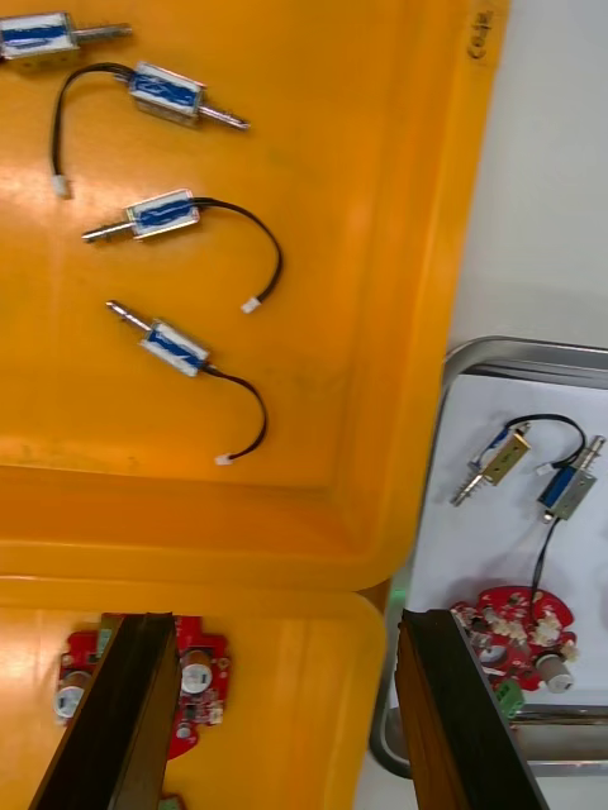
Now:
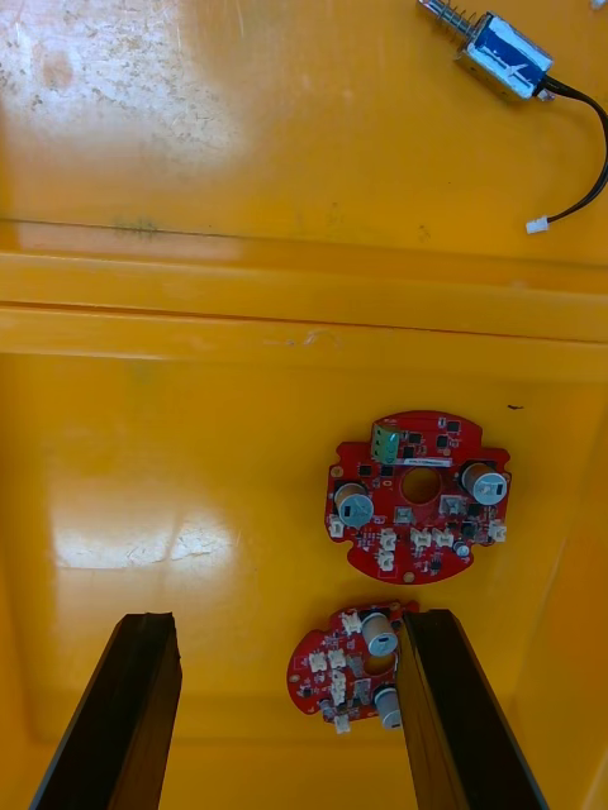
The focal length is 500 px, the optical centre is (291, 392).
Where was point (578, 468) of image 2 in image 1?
[294, 650]
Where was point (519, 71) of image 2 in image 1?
[184, 359]
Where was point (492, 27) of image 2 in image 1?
[159, 329]
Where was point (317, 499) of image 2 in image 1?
[54, 683]
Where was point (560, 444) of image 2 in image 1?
[274, 630]
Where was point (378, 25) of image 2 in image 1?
[83, 316]
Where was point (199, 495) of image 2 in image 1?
out of view
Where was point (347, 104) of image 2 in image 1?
[63, 368]
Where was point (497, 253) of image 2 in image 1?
[196, 479]
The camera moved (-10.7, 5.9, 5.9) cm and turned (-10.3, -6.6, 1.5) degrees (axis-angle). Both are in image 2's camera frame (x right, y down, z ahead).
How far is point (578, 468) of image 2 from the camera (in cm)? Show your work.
Match in image 1: (294, 650)
Lens distortion: small
Without the rotation = (294, 650) rotated by (10.3, 6.6, -1.5) degrees = (355, 545)
Shift in x = 355 - 578 = -223 px
Pixels from centre = 355 - 291 = 64 px
Depth = (focal length * move right - pixels from centre * move ahead) / shift = (500 * (-10.7) - 64 * 5.9) / (-223) = (-5350 - 377.6) / (-223) = -5727.6 / (-223) = 25.7 cm
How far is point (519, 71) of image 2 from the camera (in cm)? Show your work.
Match in image 1: (184, 359)
Lens distortion: small
Without the rotation = (184, 359) rotated by (10.3, 6.6, -1.5) degrees = (239, 270)
Shift in x = 239 - 519 = -280 px
Pixels from centre = 239 - 291 = -52 px
Depth = (focal length * move right - pixels from centre * move ahead) / shift = (500 * (-10.7) - (-52) * 5.9) / (-280) = (-5350 - (-306.8)) / (-280) = -5043.2 / (-280) = 18.0 cm
